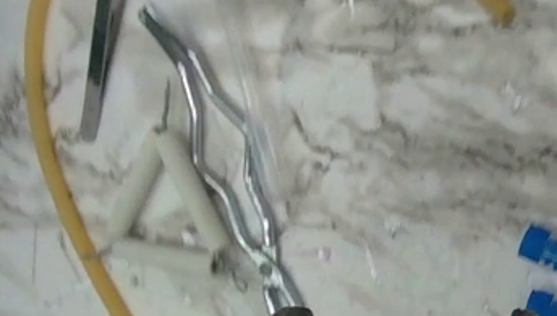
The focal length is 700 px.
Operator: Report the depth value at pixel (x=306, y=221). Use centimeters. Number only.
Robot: 29.6
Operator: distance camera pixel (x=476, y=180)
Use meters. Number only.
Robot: 0.255
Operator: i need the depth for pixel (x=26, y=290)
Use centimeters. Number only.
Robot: 38.7
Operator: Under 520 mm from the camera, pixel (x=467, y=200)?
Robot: yes
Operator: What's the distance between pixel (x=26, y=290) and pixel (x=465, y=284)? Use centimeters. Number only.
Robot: 23.6
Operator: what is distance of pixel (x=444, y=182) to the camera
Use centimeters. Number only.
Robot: 26.2
